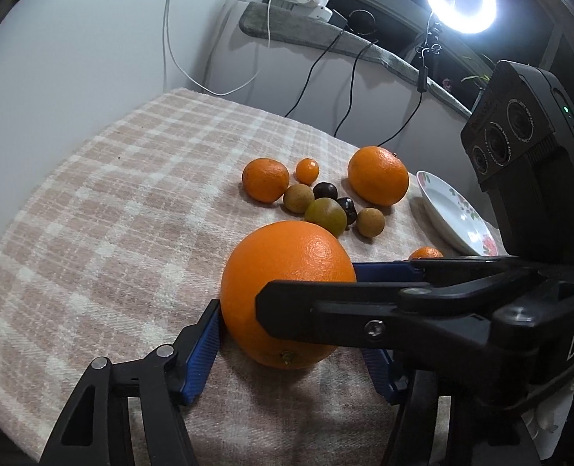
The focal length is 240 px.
The distance between the lens and the point at [102, 338] is 8.5 centimeters.
Looking at the point at [348, 160] and the point at [275, 53], what sits nearer the lens is the point at [348, 160].
The z-distance from the camera to the point at [114, 368] is 6.1 centimeters.
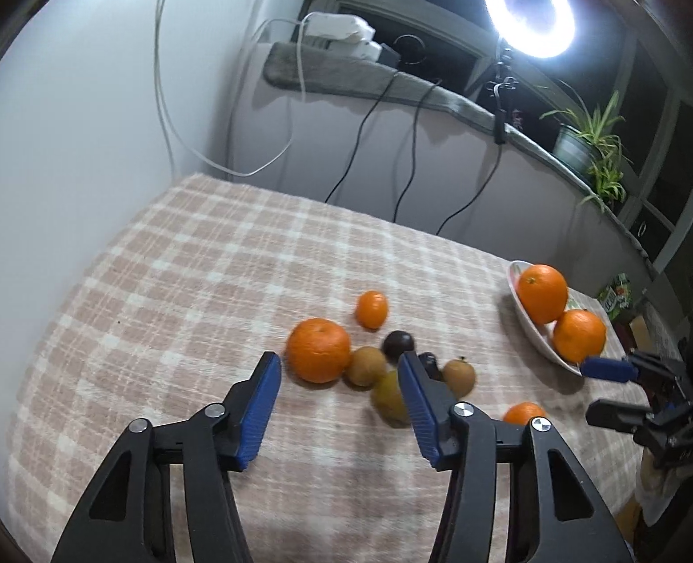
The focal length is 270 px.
The distance between the lens and the point at [121, 402] is 10.2 centimeters.
Looking at the point at [147, 443] and the point at [224, 170], what sits nearer the lens is the point at [147, 443].
The z-distance from the camera to the point at [532, 412] is 14.0 centimeters.
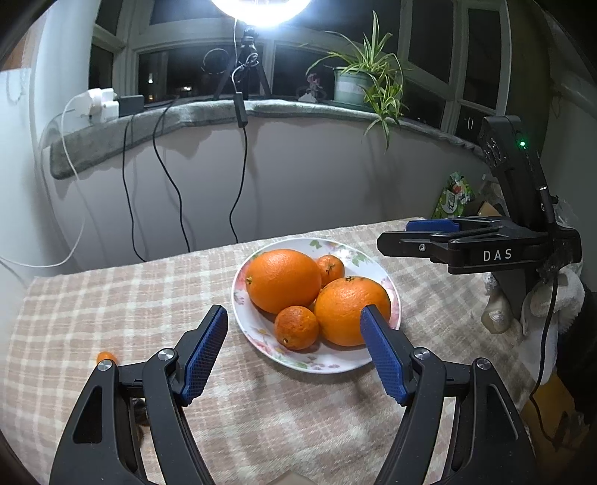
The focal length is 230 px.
The distance between the lens and the point at [444, 401] is 15.6 centimeters.
Looking at the point at [196, 115] and the point at [284, 297], what sits nearer the lens is the point at [284, 297].
The z-distance from the camera to the point at [179, 253] is 49.7 centimeters.
